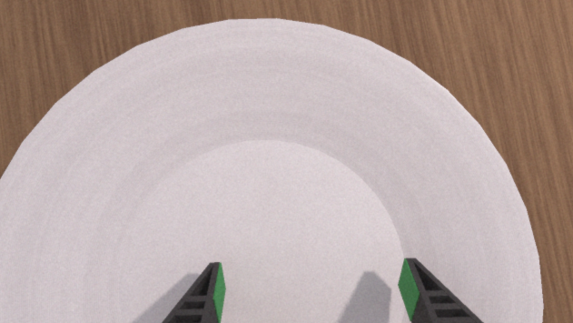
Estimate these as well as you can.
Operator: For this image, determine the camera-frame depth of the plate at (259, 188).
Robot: 0.15m
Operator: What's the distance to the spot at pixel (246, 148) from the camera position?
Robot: 0.15m
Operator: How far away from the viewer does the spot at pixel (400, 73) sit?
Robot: 0.14m
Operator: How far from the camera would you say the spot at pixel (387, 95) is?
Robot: 0.14m
